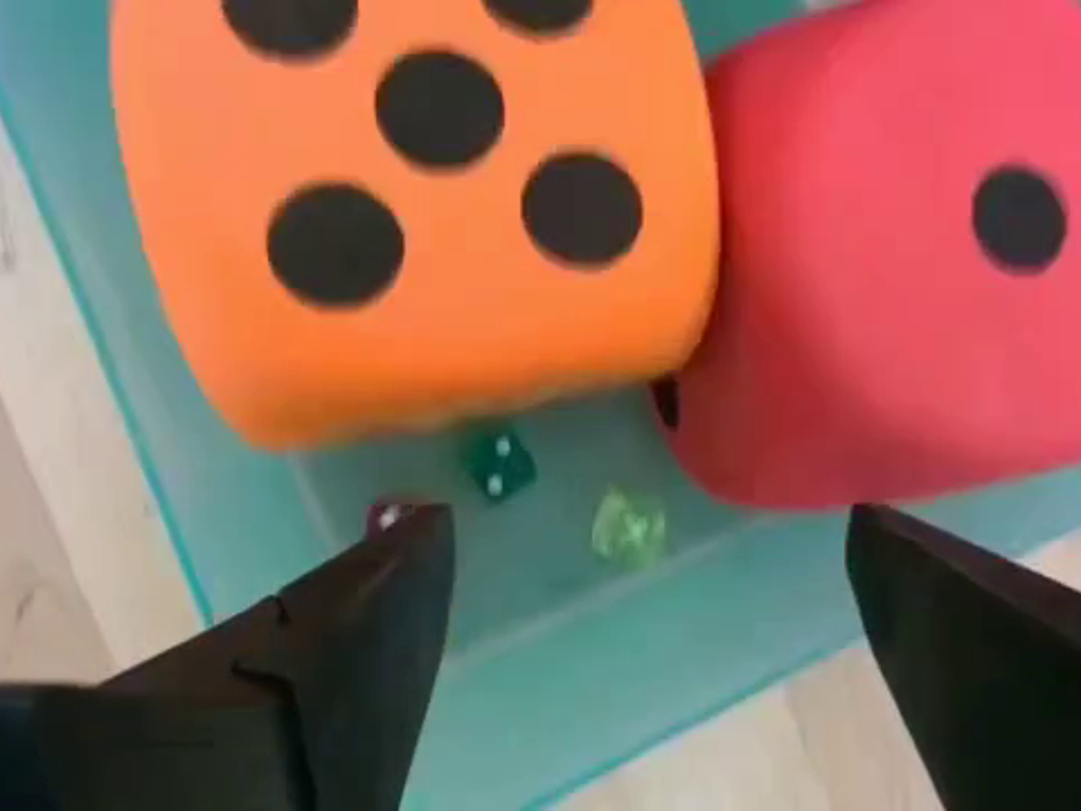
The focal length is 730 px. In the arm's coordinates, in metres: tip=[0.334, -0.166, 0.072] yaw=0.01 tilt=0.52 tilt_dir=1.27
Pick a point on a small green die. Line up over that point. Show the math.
Small green die: pixel (496, 453)
Going straight down, the gripper lands at: (575, 521)
Offset right in the picture: about -0.019 m
Offset up in the picture: about 0.016 m
Picture right, in the arm's axes = (cos(yaw), sin(yaw)) = (cos(0.01), sin(0.01)) = (1.000, 0.010)
Picture up, in the arm's axes = (-sin(yaw), cos(yaw)) = (-0.010, 1.000)
Move = offset right * picture right + offset up * picture up = -0.019 * (1.000, 0.010) + 0.016 * (-0.010, 1.000) = (-0.019, 0.016) m
Goal = tip + move = (0.334, -0.166) + (-0.019, 0.016) = (0.315, -0.150) m
Length of the move = sqrt((-0.019)^2 + 0.016^2) = 0.025 m
Lined up already (within 0.02 m)? 0.025 >= 0.02, so no
